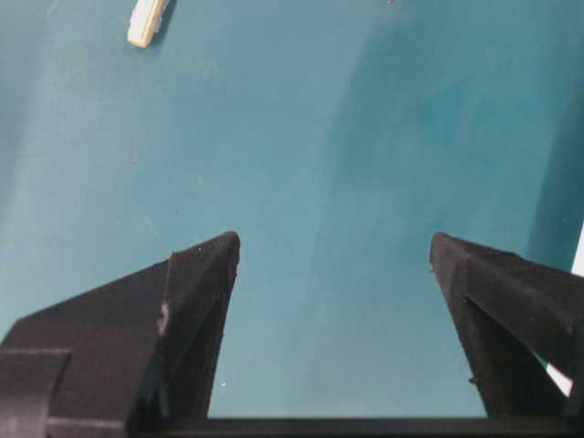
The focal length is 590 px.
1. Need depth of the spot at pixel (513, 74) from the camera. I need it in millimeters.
Looks like 233 mm.
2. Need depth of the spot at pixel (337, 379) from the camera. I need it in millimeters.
Looks like 230 mm.
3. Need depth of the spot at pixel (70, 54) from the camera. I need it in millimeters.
Looks like 217 mm.
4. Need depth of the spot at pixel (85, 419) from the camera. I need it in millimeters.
Looks like 66 mm.
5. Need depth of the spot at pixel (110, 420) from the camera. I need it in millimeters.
Looks like 66 mm.
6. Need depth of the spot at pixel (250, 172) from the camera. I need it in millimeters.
Looks like 225 mm.
